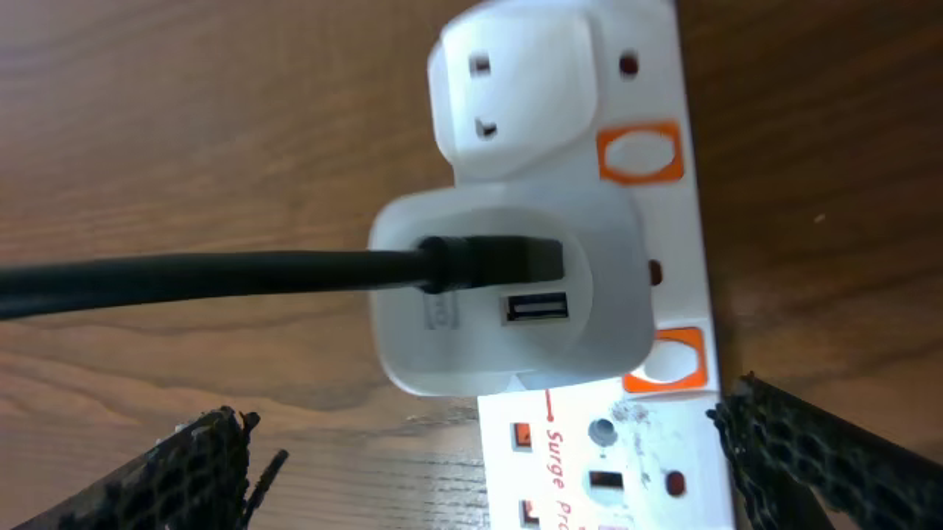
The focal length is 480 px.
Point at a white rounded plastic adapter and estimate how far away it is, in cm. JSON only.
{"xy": [457, 352], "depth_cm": 11.0}
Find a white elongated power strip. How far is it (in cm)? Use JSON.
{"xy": [604, 455], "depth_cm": 12.8}
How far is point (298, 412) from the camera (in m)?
0.20
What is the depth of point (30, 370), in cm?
27.5
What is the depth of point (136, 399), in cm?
24.0
